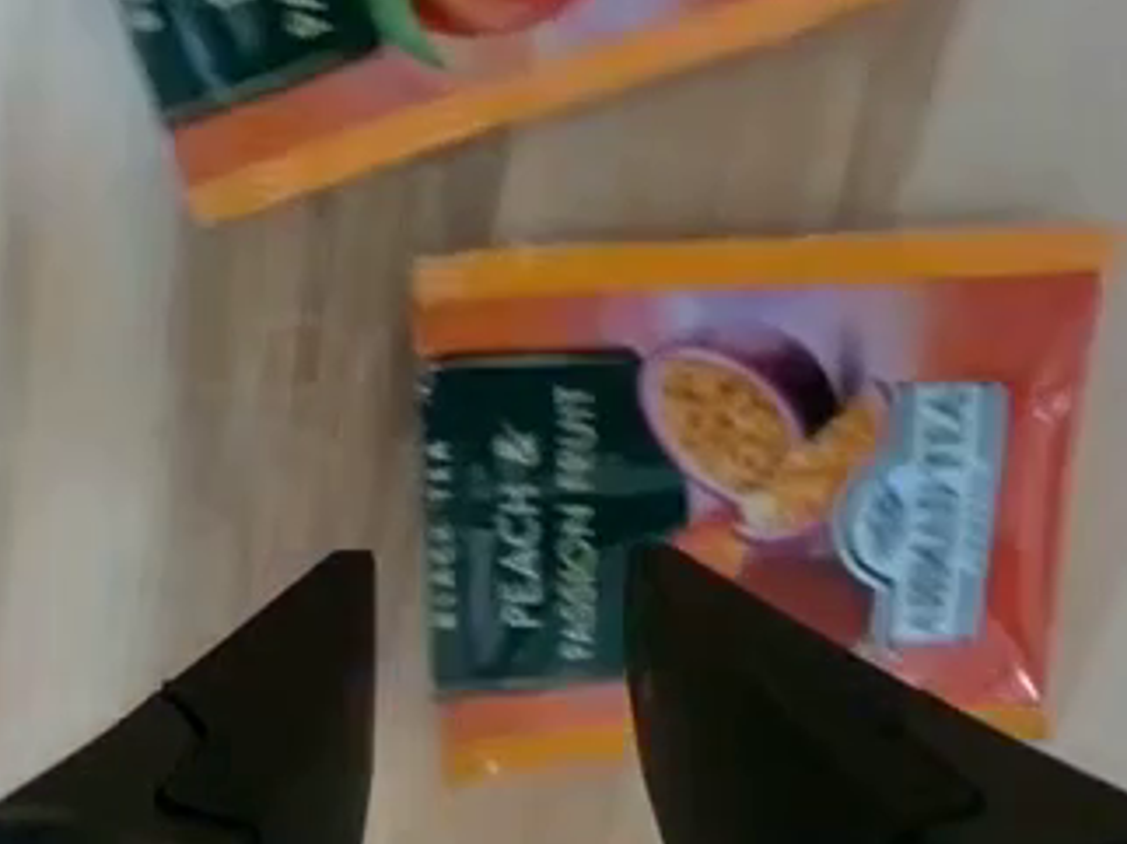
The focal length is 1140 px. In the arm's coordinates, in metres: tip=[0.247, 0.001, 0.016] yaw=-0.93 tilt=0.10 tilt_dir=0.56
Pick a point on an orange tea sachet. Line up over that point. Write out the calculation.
Orange tea sachet: pixel (768, 481)
Going straight down, the gripper lands at: (493, 528)
Offset right in the image: about 0.031 m
Offset up in the image: about 0.005 m
Image right, in the arm's axes = (cos(yaw), sin(yaw)) = (cos(-0.93), sin(-0.93)) = (0.598, -0.802)
Image up, in the arm's axes = (-sin(yaw), cos(yaw)) = (0.802, 0.598)
Move = offset right * image right + offset up * image up = 0.031 * (0.598, -0.802) + 0.005 * (0.802, 0.598) = (0.023, -0.022) m
Target = tip + move = (0.247, 0.001) + (0.023, -0.022) = (0.270, -0.021) m
Length of the move = sqrt(0.023^2 + (-0.022)^2) = 0.032 m
Lined up before the move (within 0.02 m)? 0.032 >= 0.02, so no
